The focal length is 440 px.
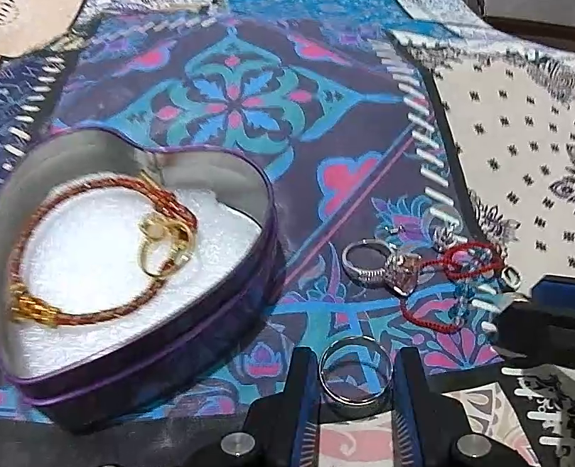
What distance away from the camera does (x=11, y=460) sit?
0.334ft

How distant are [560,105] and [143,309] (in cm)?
27.2

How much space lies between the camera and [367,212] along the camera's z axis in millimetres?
180

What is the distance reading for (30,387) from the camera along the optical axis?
90 mm

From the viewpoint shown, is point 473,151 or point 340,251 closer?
point 340,251

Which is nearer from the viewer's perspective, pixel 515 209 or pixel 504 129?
pixel 515 209

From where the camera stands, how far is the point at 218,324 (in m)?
0.12

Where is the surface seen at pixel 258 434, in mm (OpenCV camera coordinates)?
(-7, 42, 85)

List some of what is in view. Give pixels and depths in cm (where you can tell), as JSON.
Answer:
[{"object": "gold ring", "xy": [160, 238]}, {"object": "silver stone ring", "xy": [379, 264]}, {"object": "red cord bracelet", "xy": [449, 285]}, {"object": "braided orange bracelet", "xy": [72, 236]}, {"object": "purple heart-shaped tin", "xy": [144, 355], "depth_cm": 10.5}]

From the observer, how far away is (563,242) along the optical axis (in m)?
0.18

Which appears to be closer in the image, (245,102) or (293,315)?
(293,315)

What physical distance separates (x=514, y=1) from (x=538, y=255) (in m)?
1.93

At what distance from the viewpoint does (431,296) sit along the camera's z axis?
0.516 ft

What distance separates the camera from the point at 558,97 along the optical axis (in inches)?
9.65

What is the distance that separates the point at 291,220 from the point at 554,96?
208mm

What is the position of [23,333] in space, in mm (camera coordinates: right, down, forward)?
(-77, 27, 107)

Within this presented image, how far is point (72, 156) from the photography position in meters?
0.15

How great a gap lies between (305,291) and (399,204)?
6.2 cm
